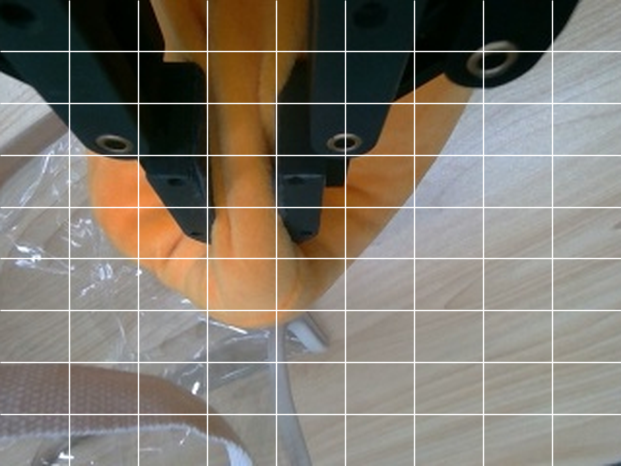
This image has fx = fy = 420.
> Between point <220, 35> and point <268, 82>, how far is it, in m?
approximately 0.012 metres
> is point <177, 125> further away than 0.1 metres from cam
no
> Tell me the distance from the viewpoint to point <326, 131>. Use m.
approximately 0.067 metres
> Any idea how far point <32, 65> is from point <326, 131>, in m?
approximately 0.041 metres
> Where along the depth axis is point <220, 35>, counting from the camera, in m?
approximately 0.076 metres
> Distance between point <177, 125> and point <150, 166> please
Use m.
approximately 0.009 metres
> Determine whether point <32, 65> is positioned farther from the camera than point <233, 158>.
no
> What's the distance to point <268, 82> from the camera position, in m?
approximately 0.078 metres
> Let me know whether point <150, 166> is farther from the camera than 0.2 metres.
no
